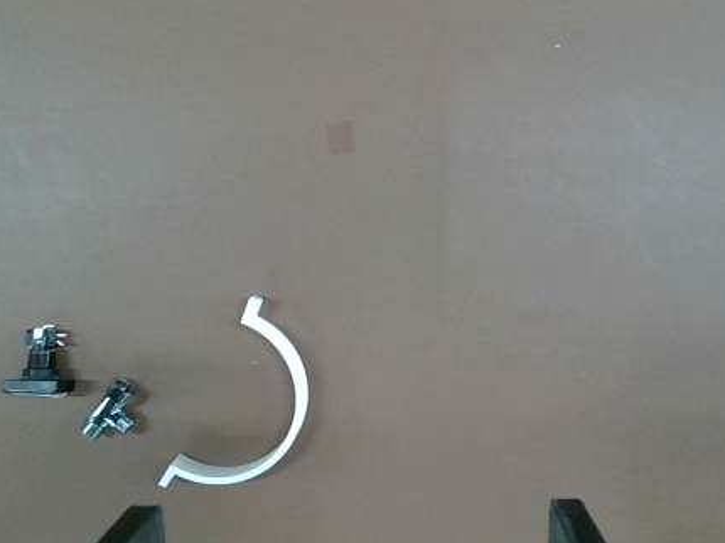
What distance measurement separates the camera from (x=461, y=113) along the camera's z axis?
59.5 centimetres

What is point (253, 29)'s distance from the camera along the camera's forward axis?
1.980ft

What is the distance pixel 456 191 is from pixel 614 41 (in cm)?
19.9

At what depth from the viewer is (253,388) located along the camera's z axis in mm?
620

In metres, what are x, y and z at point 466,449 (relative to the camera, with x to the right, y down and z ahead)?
(0.098, 0.167, 0.610)

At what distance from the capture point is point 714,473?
0.595 metres

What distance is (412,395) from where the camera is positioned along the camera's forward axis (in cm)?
61.1

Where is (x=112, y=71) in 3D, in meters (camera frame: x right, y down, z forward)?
(-0.230, -0.184, 0.614)

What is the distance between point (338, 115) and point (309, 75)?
1.78 inches

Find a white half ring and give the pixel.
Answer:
(302, 392)

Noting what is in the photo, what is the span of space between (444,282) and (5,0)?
0.480 meters

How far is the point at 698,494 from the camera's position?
1.958 ft

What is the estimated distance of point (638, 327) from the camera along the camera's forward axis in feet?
1.947

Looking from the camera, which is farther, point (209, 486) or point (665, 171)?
point (209, 486)

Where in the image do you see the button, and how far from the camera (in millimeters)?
(39,385), 609 millimeters

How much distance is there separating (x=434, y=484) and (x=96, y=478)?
0.320m

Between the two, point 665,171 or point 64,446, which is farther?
point 64,446

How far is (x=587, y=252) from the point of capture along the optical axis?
1.947ft
